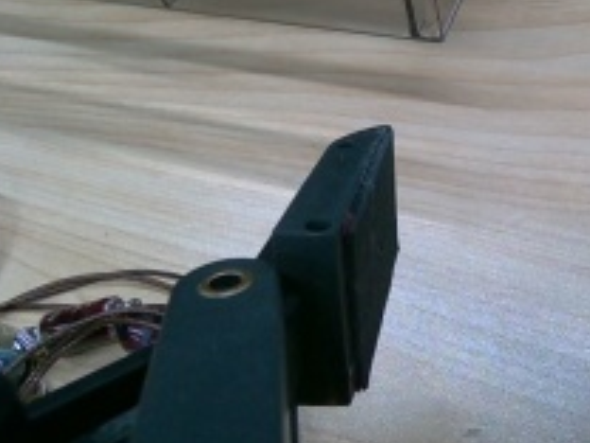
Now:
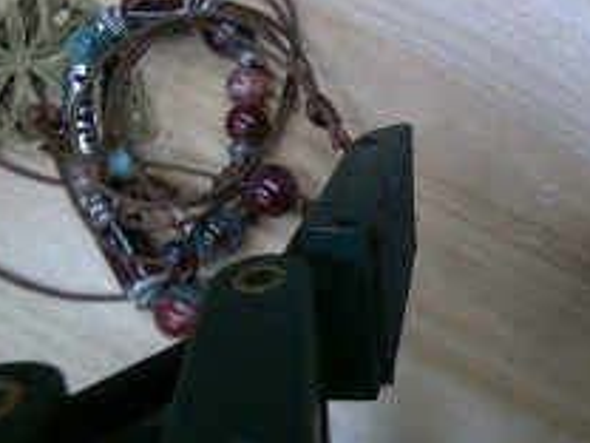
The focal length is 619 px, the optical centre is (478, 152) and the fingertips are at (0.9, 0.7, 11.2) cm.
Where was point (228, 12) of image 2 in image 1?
[146, 308]
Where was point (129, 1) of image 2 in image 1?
[49, 316]
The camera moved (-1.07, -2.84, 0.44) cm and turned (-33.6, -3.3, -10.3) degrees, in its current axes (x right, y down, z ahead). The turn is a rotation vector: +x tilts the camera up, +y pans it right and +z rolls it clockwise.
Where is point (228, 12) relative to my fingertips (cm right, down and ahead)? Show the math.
Match in image 1: (146, 308)
Lens distortion: small
Without the rotation = (146, 308) rotated by (33.6, 3.3, 10.3) degrees = (185, -127)
Parallax in y = -127 - 12 = -139 px
Pixels from centre = -127 - 152 = -279 px
Depth = (focal length * move down - pixels from centre * move ahead) / parallax = (619 * (-2.84) - (-279) * 0.44) / (-139) = (-1757.96 - (-122.76)) / (-139) = -1635.2 / (-139) = 11.8 cm
Right of the camera = (x - centre x) * depth / focal length = (228 - 478) * 11.8 / 619 = -4.8 cm
Down from the camera = (y - centre y) * depth / focal length = (12 - 152) * 11.8 / 619 = -2.7 cm
Offset = (right, down, depth) - fingertips = (-4.8, -2.7, 11.8) - (0.9, 0.7, 11.2) = (-5.7, -3.4, 0.6) cm
Is that point where the fingertips would close? no
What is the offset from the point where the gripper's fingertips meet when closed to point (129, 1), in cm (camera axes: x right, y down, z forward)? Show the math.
Match in image 1: (49, 316)
Lens distortion: small
Without the rotation = (49, 316) rotated by (33.6, 3.3, 10.3) degrees = (89, -136)
Parallax in y = -136 - 1 = -137 px
Pixels from centre = -136 - 152 = -288 px
Depth = (focal length * move down - pixels from centre * move ahead) / parallax = (619 * (-2.84) - (-288) * 0.44) / (-137) = (-1757.96 - (-126.72)) / (-137) = -1631.24 / (-137) = 11.9 cm
Right of the camera = (x - centre x) * depth / focal length = (129 - 478) * 11.9 / 619 = -6.7 cm
Down from the camera = (y - centre y) * depth / focal length = (1 - 152) * 11.9 / 619 = -2.9 cm
Offset = (right, down, depth) - fingertips = (-6.7, -2.9, 11.9) - (0.9, 0.7, 11.2) = (-7.6, -3.6, 0.7) cm
Is that point where the fingertips would close? no
